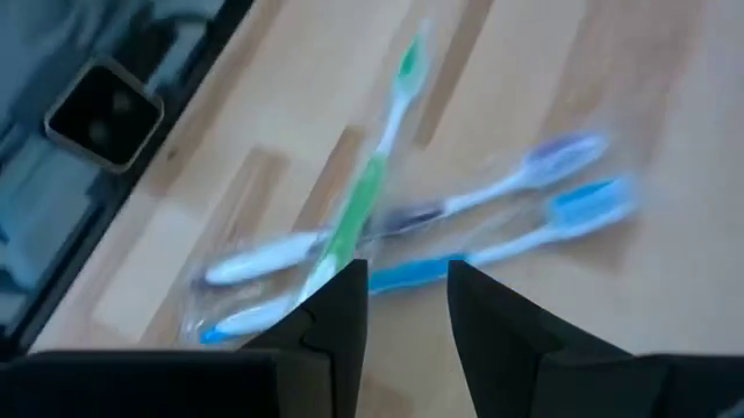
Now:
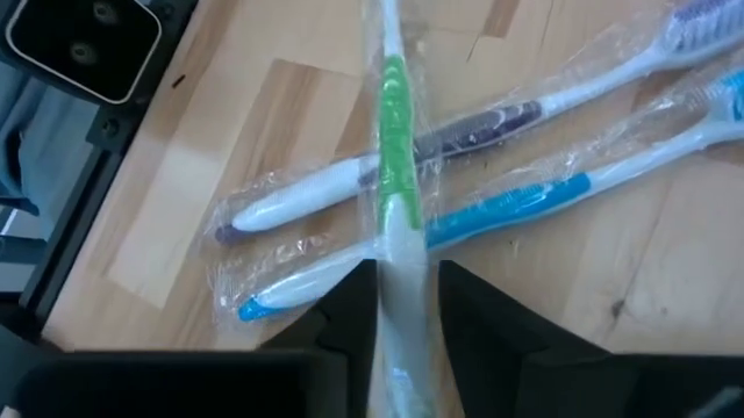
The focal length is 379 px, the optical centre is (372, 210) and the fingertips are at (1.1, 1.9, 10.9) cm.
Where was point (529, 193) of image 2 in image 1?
[423, 264]
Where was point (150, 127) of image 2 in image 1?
[144, 187]
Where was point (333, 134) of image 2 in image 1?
[293, 210]
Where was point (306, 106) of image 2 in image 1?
[275, 185]
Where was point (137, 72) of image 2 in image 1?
[138, 147]
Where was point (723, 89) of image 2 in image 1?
[557, 207]
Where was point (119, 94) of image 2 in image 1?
[121, 161]
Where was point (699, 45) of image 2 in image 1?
[547, 175]
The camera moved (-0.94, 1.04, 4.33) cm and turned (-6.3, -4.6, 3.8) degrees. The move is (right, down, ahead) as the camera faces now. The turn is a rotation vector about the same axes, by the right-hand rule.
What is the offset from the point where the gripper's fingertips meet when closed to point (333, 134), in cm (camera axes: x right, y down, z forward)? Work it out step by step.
In image 1: (293, 210)
Lens distortion: small
With the camera's turn undone = (293, 210) rotated by (6.3, 4.6, -3.8) degrees = (323, 173)
Disparity in y = 173 - 134 = 39 px
Pixels from centre = 173 - 210 = -37 px
Depth = (focal length * move down - pixels from centre * move ahead) / disparity = (379 * 1.04 - (-37) * 4.33) / 39 = (394.16 - (-160.21)) / 39 = 554.37 / 39 = 14.2 cm
Right of the camera = (x - centre x) * depth / focal length = (333 - 372) * 14.2 / 379 = -1.5 cm
Down from the camera = (y - centre y) * depth / focal length = (134 - 210) * 14.2 / 379 = -2.8 cm
Offset = (right, down, depth) - fingertips = (-1.5, -2.8, 14.2) - (1.1, 1.9, 10.9) = (-2.6, -4.7, 3.3) cm
Between the fingers? no
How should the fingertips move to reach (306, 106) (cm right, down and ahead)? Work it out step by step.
In image 1: (275, 185)
Lens distortion: small
With the camera's turn undone = (275, 185) rotated by (6.3, 4.6, -3.8) degrees = (303, 149)
Disparity in y = 149 - 106 = 43 px
Pixels from centre = 149 - 210 = -61 px
Depth = (focal length * move down - pixels from centre * move ahead) / disparity = (379 * 1.04 - (-61) * 4.33) / 43 = (394.16 - (-264.13)) / 43 = 658.29 / 43 = 15.3 cm
Right of the camera = (x - centre x) * depth / focal length = (306 - 372) * 15.3 / 379 = -2.7 cm
Down from the camera = (y - centre y) * depth / focal length = (106 - 210) * 15.3 / 379 = -4.2 cm
Offset = (right, down, depth) - fingertips = (-2.7, -4.2, 15.3) - (1.1, 1.9, 10.9) = (-3.8, -6.1, 4.4) cm
Between the fingers? no
